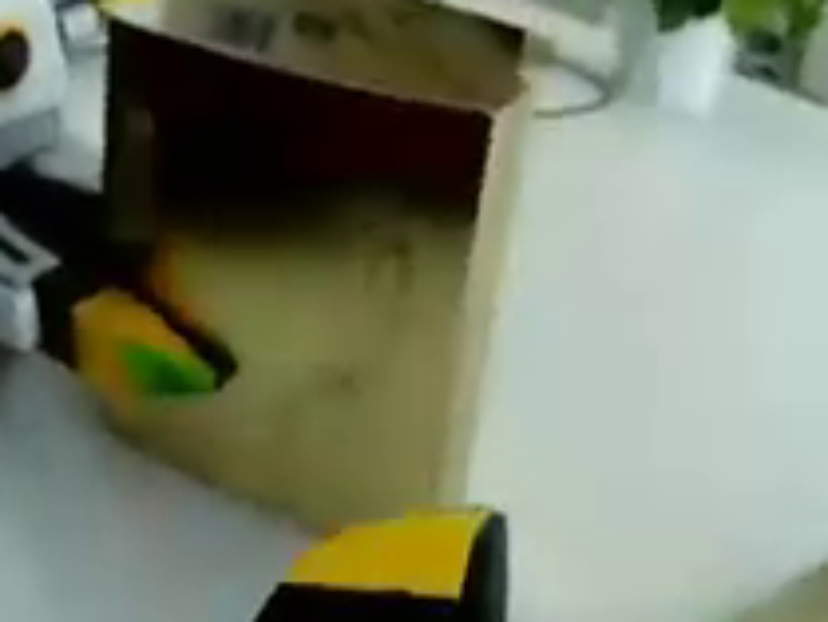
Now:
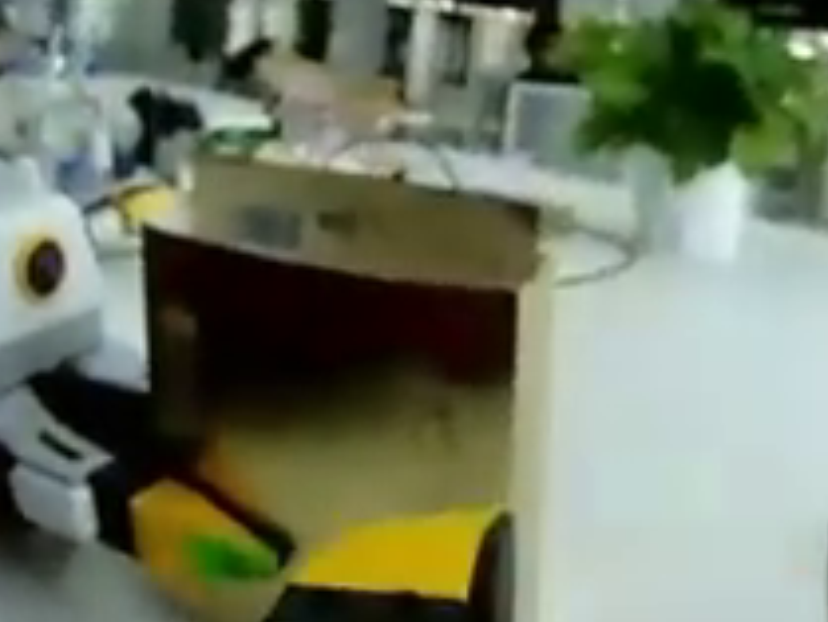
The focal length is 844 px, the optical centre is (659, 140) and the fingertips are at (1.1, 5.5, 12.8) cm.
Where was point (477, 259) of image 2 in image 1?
[453, 81]
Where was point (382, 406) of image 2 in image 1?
[340, 230]
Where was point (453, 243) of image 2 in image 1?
[431, 62]
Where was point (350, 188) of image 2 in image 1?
out of view
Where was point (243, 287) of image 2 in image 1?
[208, 88]
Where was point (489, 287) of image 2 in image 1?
[464, 108]
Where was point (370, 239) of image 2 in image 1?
[346, 47]
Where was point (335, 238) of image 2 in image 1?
[309, 44]
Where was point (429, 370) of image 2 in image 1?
[392, 195]
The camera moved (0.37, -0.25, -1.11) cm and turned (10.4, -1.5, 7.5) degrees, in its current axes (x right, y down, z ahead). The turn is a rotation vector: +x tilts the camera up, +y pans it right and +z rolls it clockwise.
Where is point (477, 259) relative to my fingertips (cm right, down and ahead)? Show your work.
In image 1: (453, 81)
Lens distortion: small
Corrected for the turn = (453, 81) rotated by (-10.4, 1.5, -7.5) degrees = (479, 260)
Parallax in x = 479 - 477 = 2 px, too small to triangulate
Depth: about 23.6 cm
Right of the camera = (x - centre x) * depth / focal length = (477 - 659) * 23.6 / 844 = -5.1 cm
Down from the camera = (y - centre y) * depth / focal length = (259 - 140) * 23.6 / 844 = 3.3 cm
Offset = (right, down, depth) - fingertips = (-5.1, 3.3, 23.6) - (1.1, 5.5, 12.8) = (-6.2, -2.2, 10.8) cm
Between the fingers? no
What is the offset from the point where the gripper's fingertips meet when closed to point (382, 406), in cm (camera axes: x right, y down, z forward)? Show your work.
In image 1: (340, 230)
Lens distortion: too large to triangulate
Depth: about 21.5 cm
Right of the camera: about -7.6 cm
Down from the camera: about 7.3 cm
Offset = (right, down, depth) - fingertips = (-7.6, 7.3, 21.5) - (1.1, 5.5, 12.8) = (-8.7, 1.8, 8.7) cm
Between the fingers? no
